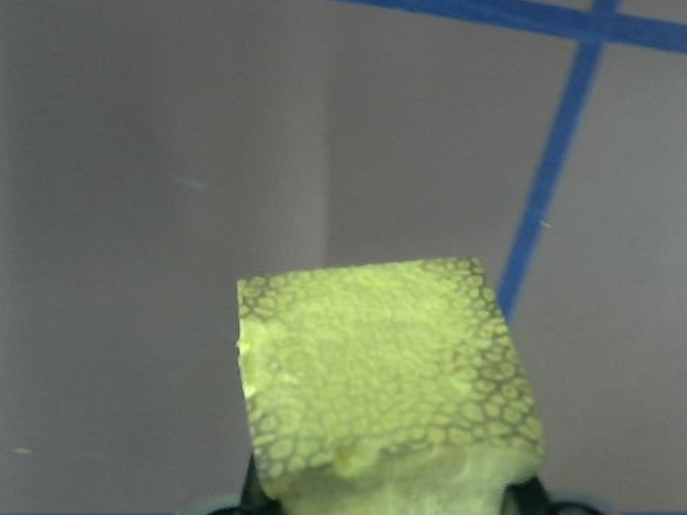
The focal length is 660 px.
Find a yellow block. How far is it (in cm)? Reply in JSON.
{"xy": [393, 422], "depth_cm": 13.5}
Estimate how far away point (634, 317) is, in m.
0.29
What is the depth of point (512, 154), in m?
0.25
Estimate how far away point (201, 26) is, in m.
0.21
